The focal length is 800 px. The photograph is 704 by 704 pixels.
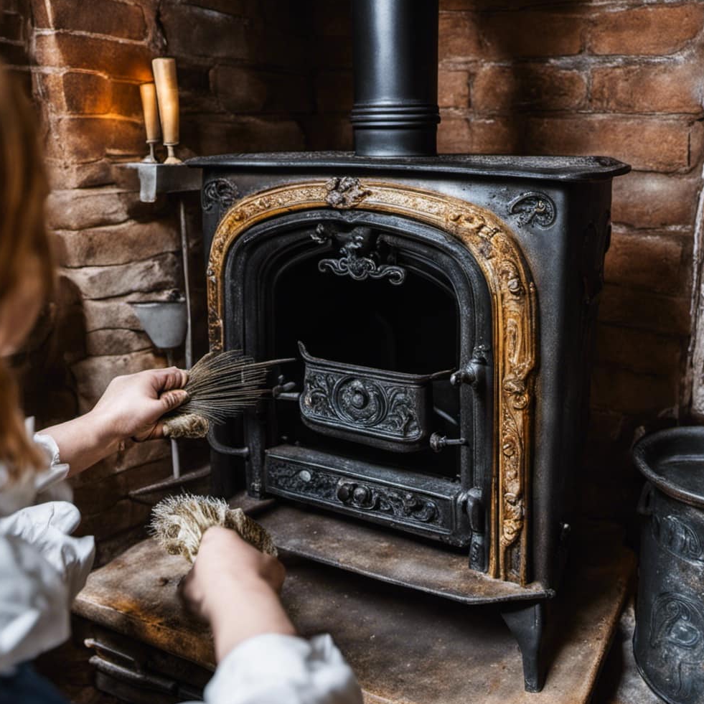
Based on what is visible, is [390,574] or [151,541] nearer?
[390,574]

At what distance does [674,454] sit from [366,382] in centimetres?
66

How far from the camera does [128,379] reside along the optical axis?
4.62ft

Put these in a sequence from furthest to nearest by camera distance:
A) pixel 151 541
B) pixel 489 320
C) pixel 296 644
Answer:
pixel 151 541 → pixel 489 320 → pixel 296 644

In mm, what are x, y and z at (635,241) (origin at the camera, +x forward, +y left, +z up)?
(1826, -652, 254)

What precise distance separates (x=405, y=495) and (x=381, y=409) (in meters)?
0.18

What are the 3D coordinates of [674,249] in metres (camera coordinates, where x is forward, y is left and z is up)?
(1.78, -0.72, 0.23)

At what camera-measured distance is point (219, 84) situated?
1993 mm

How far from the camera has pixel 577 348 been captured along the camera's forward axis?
4.55 ft

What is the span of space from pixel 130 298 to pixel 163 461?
1.41 feet

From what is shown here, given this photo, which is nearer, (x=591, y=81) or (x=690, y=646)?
(x=690, y=646)

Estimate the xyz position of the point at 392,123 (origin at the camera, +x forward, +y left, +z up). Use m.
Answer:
(1.52, -0.08, 0.44)

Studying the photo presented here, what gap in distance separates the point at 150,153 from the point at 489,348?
95cm

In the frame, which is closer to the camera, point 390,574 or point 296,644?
point 296,644

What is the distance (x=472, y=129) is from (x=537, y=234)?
787mm

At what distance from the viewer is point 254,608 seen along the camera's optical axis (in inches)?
33.0

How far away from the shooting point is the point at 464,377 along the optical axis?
1360 millimetres

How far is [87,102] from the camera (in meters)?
1.70

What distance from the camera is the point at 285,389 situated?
1634mm

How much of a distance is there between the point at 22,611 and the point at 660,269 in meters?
1.54

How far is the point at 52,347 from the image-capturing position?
175 cm

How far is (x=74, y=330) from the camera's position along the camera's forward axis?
1792 millimetres

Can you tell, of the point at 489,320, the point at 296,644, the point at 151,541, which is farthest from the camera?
the point at 151,541
